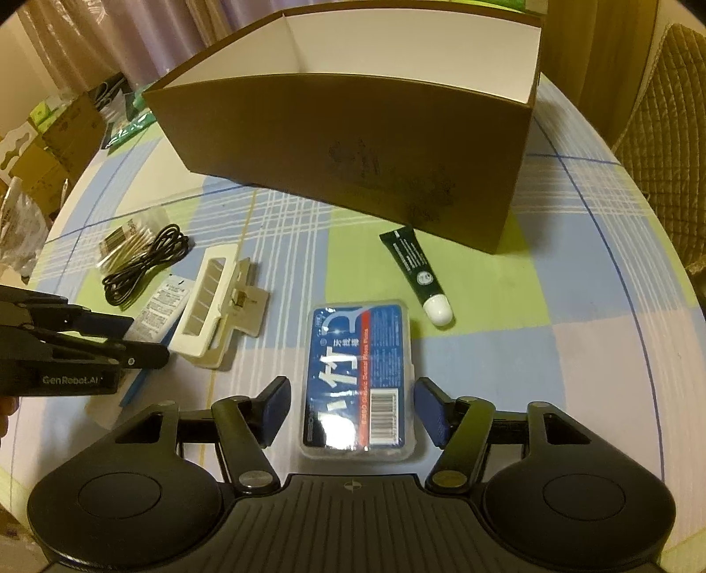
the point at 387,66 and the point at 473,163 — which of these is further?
the point at 387,66

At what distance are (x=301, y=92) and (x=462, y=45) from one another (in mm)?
247

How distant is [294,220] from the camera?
0.262 metres

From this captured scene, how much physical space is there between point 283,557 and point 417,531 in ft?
0.071

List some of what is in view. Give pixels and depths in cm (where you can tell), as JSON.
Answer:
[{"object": "cardboard box", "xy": [353, 146], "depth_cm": 18.9}, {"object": "dark green tube", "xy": [419, 275], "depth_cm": 20.0}, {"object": "clear floss-pick box", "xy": [360, 378]}]

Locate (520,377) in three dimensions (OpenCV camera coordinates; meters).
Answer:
(0.098, 0.041, 0.172)

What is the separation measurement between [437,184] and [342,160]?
2.60 inches

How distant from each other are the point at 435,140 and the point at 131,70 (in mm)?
1730

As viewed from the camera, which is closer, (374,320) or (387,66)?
(374,320)

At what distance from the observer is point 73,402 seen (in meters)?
0.213

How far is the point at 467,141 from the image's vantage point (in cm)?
14.6

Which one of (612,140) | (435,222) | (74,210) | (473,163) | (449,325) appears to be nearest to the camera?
(473,163)

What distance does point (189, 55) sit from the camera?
1.021 meters

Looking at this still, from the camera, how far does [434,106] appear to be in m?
0.137

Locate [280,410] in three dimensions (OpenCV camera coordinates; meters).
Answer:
(-0.027, 0.039, 0.118)

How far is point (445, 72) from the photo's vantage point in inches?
12.28

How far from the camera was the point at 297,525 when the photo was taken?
45 mm

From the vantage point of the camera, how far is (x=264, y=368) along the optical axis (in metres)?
0.202
